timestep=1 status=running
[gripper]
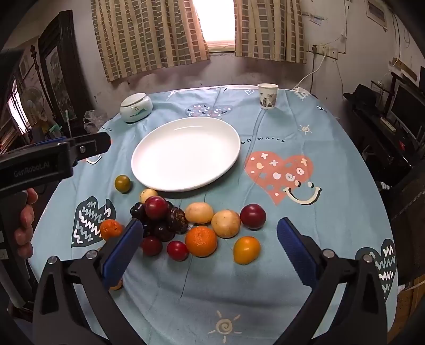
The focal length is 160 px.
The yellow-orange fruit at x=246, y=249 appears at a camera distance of 7.8 inches.
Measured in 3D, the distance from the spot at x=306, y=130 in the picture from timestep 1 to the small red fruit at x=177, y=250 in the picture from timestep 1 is 17.2 inches.
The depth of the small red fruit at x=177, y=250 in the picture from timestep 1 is 8.4 inches.
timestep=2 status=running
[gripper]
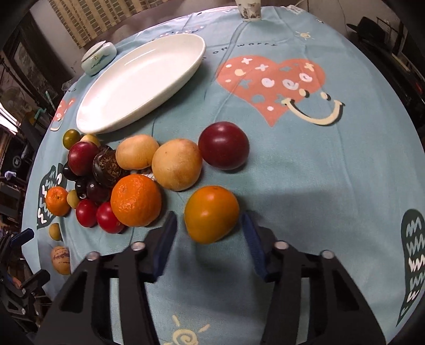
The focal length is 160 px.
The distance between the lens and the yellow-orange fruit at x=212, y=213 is 4.0 inches.
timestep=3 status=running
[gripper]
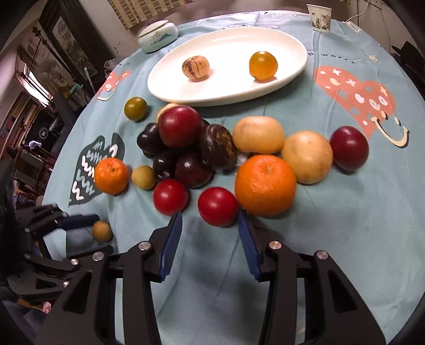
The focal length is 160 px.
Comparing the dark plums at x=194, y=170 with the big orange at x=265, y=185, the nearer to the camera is the big orange.
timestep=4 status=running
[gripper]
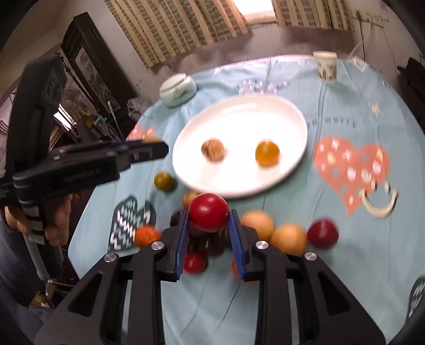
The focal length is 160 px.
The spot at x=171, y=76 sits 47.8 inches from the camera.
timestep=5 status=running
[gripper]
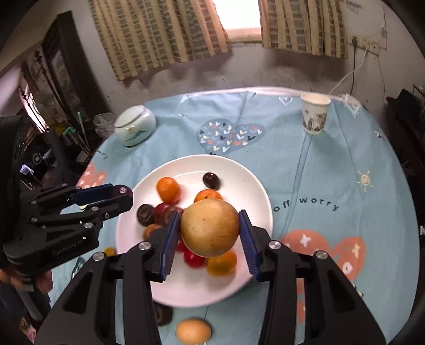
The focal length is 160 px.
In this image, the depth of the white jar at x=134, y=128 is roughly 16.3 inches.
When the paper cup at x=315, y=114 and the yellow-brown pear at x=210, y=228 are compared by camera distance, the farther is the paper cup.
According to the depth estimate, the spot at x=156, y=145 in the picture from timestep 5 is 16.6 inches from the camera.
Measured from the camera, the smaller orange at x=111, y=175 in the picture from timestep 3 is 6.3 inches away.
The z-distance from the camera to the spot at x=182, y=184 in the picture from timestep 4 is 12.1 inches.
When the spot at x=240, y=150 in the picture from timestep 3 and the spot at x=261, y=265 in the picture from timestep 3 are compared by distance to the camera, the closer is the spot at x=261, y=265 in the picture from timestep 3.
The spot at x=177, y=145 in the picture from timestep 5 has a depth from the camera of 15.7 inches.
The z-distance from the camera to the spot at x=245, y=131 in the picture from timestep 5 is 14.7 inches.
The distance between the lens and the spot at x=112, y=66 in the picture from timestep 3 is 32.8 inches.
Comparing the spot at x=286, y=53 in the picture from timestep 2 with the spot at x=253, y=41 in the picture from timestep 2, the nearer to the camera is the spot at x=286, y=53 in the picture from timestep 2.
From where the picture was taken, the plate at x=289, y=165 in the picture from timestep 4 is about 8.3 inches away.
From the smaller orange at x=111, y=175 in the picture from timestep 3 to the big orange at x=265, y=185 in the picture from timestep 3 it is 6.2 inches.
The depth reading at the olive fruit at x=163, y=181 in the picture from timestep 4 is 11.6 inches.
